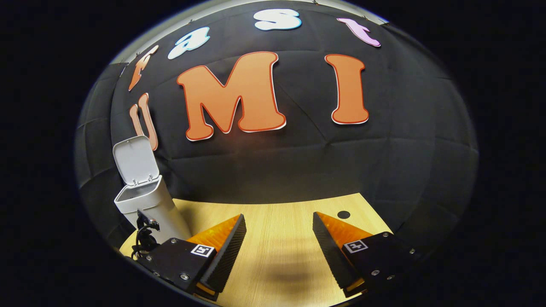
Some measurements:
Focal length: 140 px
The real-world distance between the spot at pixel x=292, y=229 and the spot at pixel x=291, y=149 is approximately 36.8 cm.
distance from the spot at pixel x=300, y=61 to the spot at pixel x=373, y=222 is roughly 80.9 cm
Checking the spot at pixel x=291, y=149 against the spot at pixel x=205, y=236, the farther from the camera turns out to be the spot at pixel x=291, y=149.
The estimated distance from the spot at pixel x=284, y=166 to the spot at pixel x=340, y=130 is 29.2 cm.
